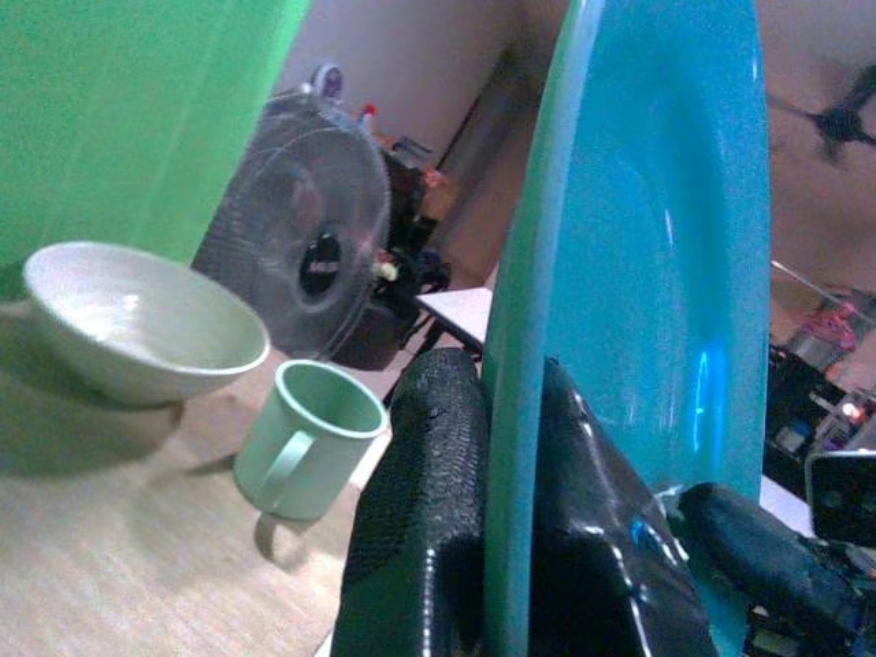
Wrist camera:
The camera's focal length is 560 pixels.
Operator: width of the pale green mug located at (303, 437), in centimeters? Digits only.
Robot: 7.4
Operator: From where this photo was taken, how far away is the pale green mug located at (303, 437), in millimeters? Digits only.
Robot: 345
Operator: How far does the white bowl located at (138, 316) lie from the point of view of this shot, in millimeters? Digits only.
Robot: 432
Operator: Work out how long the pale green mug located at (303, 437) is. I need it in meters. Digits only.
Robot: 0.112
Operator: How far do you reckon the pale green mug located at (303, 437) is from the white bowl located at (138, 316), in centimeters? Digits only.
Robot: 19.0
